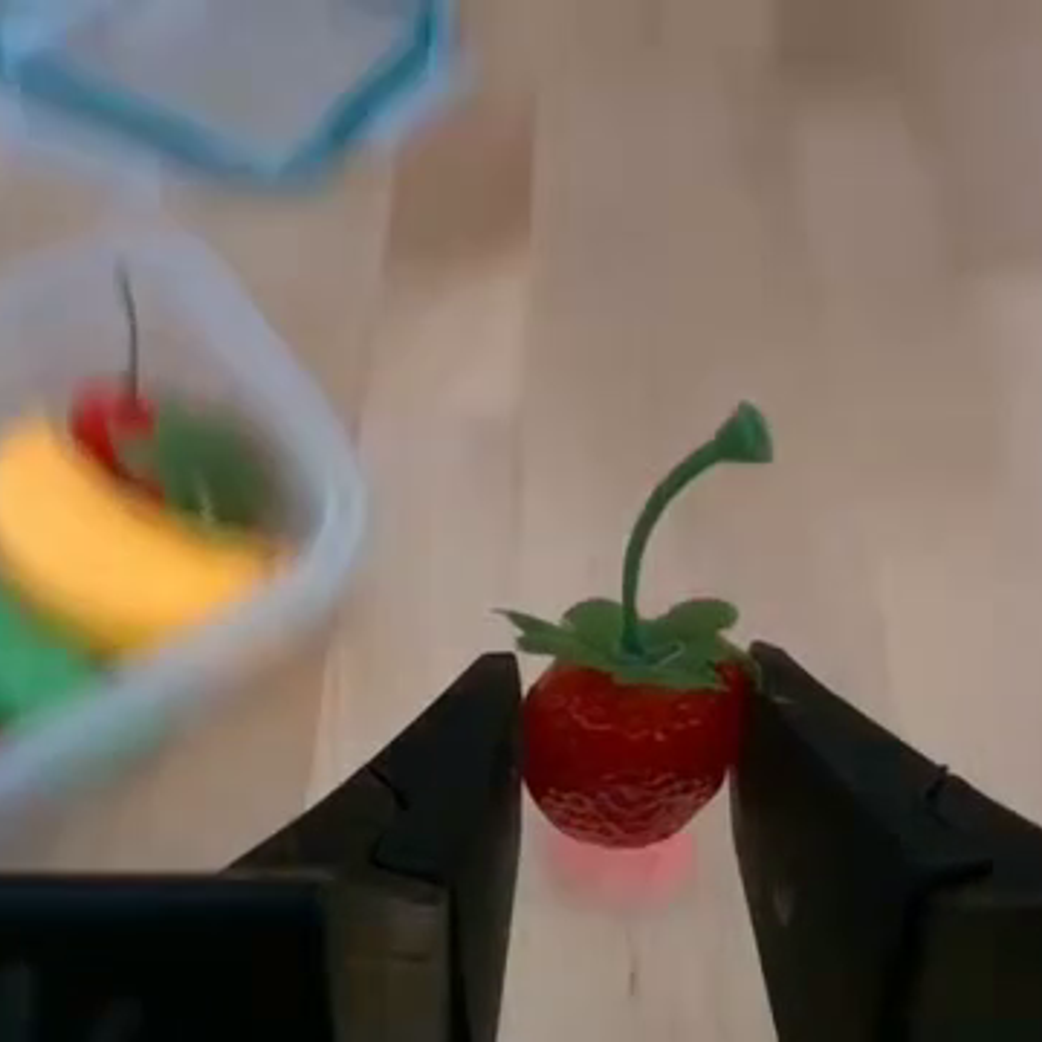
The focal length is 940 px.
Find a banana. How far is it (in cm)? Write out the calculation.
Location: (114, 568)
Edge pixels: (65, 627), (138, 495)
Apparent size = √((138 - 65)² + (627 - 495)²) = 151 px
Physical size ≈ 3.4 cm
Depth = focal length · physical size / apparent size = 940 · 3.4 / 151 = 21.2 cm
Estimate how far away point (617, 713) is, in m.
0.09
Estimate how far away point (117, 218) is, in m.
0.32
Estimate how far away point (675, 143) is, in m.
0.34
